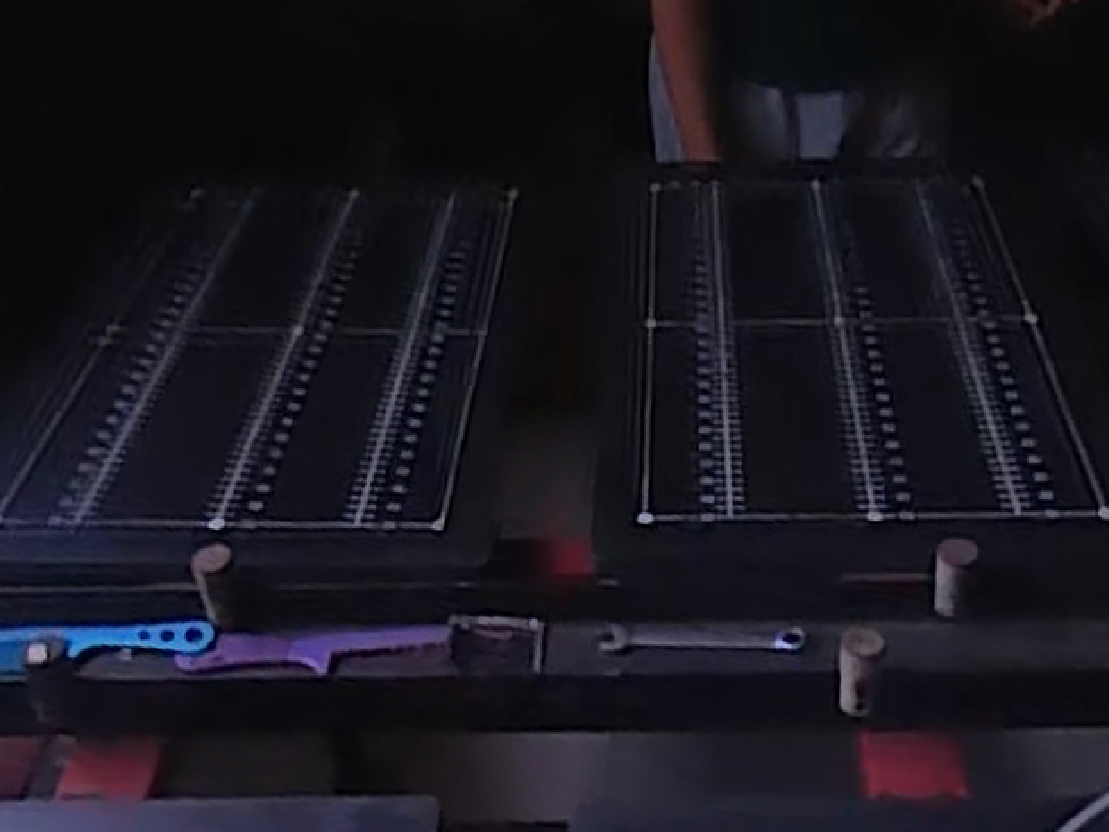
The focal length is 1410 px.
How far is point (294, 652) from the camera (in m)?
0.891
